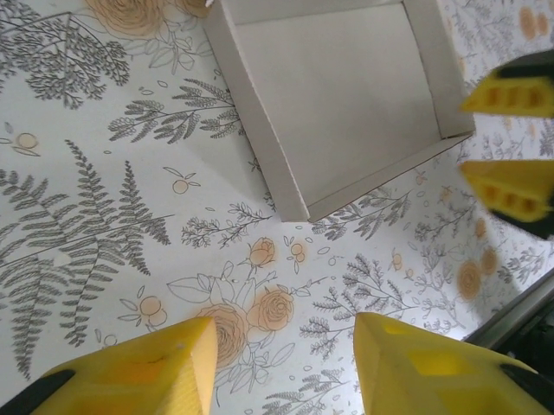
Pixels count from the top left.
1. Quick one: the paper box at 346,96 or the point at 147,321, which is farther out from the camera?
paper box at 346,96
2. Quick one: the point at 105,61 or the point at 219,328, which is farther out from the camera?
point at 219,328
3. Quick one: the point at 391,307 or the point at 80,273, which is farther out from the camera?
point at 391,307
4. From where this photo was taken, how far away is the point at 404,245 in metres? No need to be exact. Number only.
0.28
5. how far away is the point at 447,277 from the camera in this shot
In metres, please. No need to be exact. Number only.
0.31
6. The paper box at 346,96 from the point at 105,61, distance in metres? No need to be exact. Number only.
0.16
